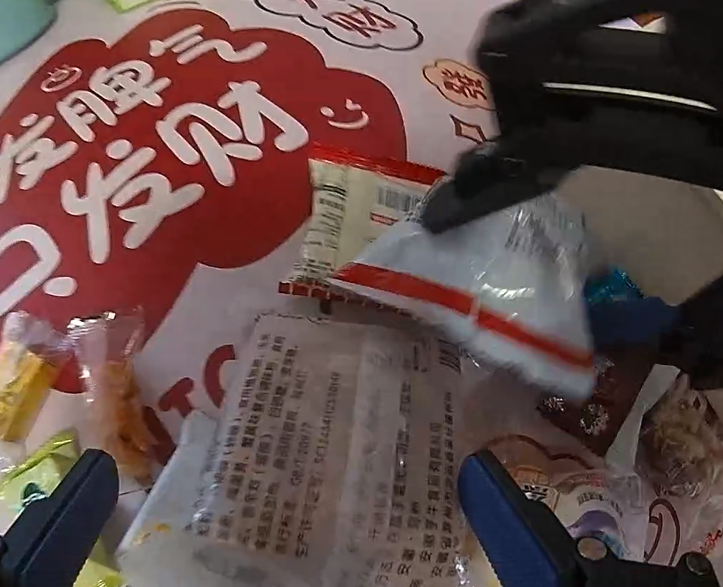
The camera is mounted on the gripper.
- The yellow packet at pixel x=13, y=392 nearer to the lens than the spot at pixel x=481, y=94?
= Yes
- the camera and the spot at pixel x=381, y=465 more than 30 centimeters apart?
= No
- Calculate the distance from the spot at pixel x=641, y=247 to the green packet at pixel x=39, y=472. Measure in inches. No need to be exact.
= 13
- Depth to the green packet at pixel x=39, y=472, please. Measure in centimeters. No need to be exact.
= 13
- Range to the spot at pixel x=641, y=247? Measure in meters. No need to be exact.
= 0.22
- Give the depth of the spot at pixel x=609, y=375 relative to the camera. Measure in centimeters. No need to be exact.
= 17
